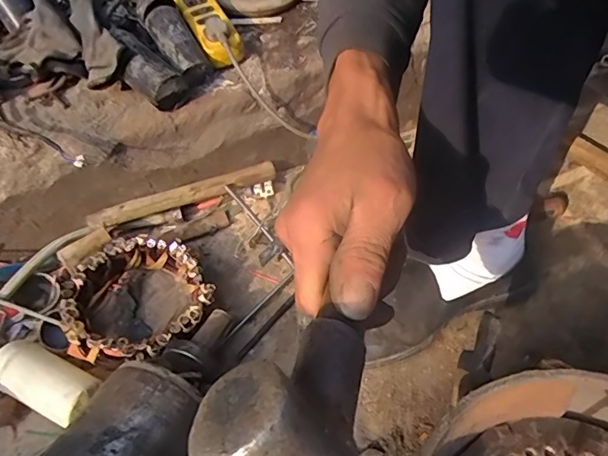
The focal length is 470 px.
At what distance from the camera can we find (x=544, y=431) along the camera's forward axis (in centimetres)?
31.1

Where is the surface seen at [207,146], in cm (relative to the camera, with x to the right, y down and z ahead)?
(-13.5, -11.4, 66.6)

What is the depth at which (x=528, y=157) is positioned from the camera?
37.4 cm

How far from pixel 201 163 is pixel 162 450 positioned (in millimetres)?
385

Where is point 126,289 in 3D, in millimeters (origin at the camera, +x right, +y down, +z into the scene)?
(-239, 83, 651)

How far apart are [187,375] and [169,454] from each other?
0.068 metres

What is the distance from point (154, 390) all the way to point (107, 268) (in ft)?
0.751

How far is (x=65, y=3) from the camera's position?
30.58 inches

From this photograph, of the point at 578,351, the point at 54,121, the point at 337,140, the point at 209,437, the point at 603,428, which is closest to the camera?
the point at 209,437

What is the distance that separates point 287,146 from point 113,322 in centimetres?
34.2

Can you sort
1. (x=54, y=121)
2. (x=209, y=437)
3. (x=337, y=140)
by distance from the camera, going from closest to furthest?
(x=209, y=437) < (x=337, y=140) < (x=54, y=121)

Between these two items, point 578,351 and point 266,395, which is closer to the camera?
point 266,395

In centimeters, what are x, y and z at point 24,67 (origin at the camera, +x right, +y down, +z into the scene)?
(-38.4, -22.1, 67.1)

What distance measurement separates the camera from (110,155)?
62.2 centimetres

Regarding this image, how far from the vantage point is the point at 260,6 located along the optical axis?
73.4 centimetres

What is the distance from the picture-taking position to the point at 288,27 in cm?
72.9

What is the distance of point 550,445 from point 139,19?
69.6 cm

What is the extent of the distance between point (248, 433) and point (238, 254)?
511 millimetres

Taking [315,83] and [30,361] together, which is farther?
[315,83]

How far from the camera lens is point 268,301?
0.607m

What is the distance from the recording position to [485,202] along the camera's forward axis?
0.405 metres

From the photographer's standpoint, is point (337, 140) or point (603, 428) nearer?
point (337, 140)

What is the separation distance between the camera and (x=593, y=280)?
0.577 metres
